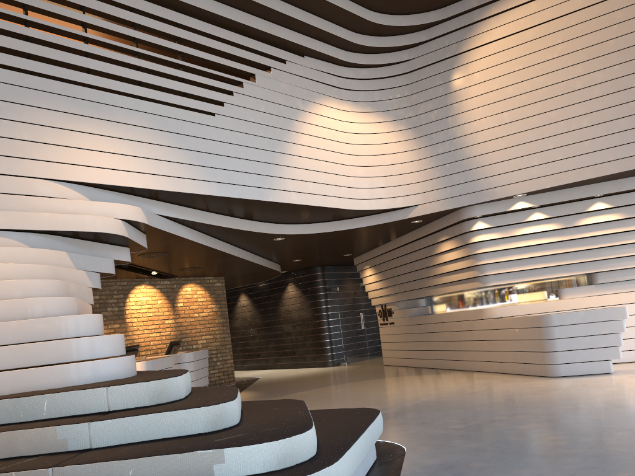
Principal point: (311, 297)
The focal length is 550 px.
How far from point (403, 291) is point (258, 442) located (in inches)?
353

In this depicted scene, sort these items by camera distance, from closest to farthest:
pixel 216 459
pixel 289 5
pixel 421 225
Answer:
1. pixel 216 459
2. pixel 289 5
3. pixel 421 225

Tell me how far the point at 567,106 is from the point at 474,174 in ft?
4.99

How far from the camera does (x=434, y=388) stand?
816 centimetres

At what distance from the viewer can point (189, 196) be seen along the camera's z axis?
6714 mm

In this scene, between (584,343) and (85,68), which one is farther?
(584,343)

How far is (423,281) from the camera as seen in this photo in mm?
10731

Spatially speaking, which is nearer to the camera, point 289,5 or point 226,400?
point 226,400

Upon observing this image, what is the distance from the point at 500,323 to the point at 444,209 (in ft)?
6.76

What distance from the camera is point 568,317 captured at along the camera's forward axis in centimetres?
775

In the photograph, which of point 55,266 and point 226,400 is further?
point 55,266

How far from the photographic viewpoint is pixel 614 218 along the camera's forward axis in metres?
8.08

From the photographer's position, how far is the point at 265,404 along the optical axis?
444cm

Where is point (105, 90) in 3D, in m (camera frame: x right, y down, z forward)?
(-2.26, -2.27, 6.00)

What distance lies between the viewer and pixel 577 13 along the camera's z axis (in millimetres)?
7572

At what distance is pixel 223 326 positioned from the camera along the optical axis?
12717 millimetres

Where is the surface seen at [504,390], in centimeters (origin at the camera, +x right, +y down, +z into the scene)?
(255, 123, 721)

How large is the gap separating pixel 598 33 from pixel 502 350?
4.75m

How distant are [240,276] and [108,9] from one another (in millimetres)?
7593

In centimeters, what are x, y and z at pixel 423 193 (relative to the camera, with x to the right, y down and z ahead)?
(181, -168, 880)

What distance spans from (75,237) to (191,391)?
2450 mm

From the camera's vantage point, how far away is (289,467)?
9.98ft

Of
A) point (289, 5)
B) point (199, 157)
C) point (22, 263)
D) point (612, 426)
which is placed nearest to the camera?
point (612, 426)
